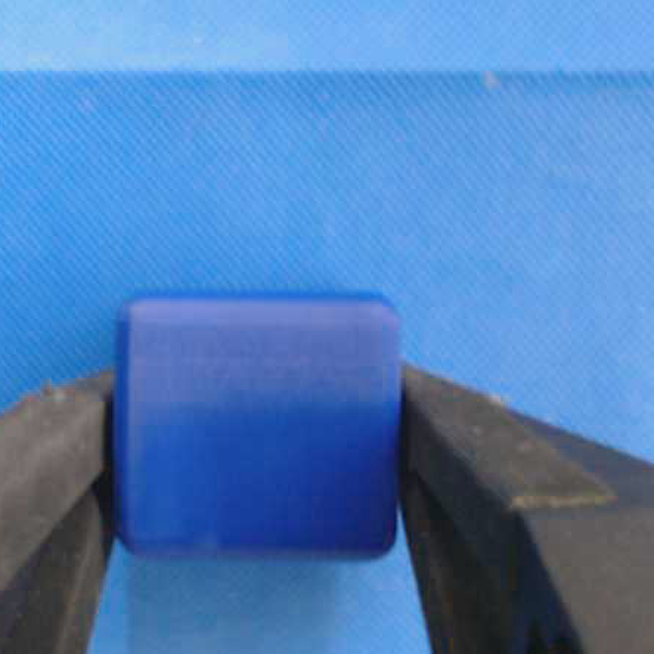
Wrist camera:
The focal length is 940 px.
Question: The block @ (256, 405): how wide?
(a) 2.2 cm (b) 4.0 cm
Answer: b

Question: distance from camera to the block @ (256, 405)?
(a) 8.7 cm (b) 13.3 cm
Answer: b

